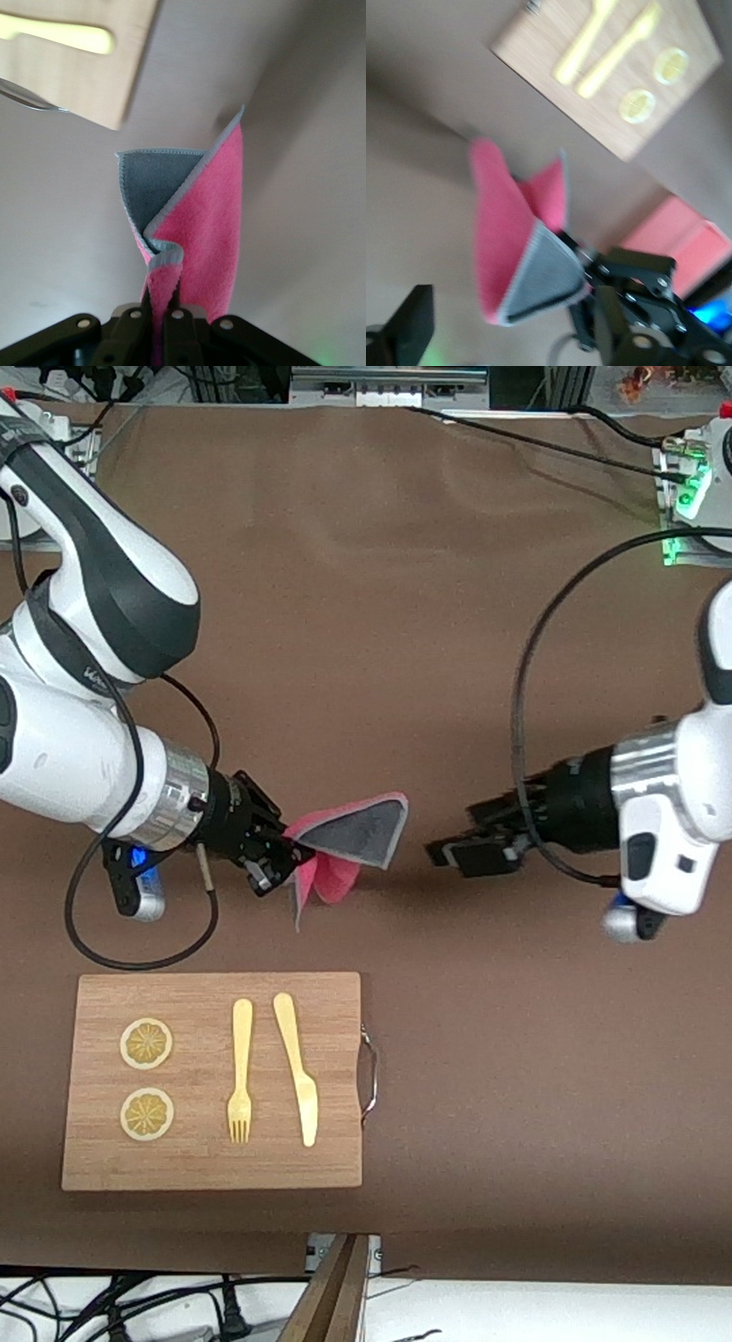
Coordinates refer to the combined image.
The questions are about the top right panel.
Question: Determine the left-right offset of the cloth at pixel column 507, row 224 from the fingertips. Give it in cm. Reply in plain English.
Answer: Centering the tool tip on the cloth at pixel column 507, row 224 calls for a sideways translation of 1.7 centimetres left.

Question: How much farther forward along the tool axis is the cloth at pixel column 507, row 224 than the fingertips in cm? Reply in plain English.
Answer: Looking down the gripper's axis, the fingertips are behind the cloth at pixel column 507, row 224 by 16.8 centimetres.

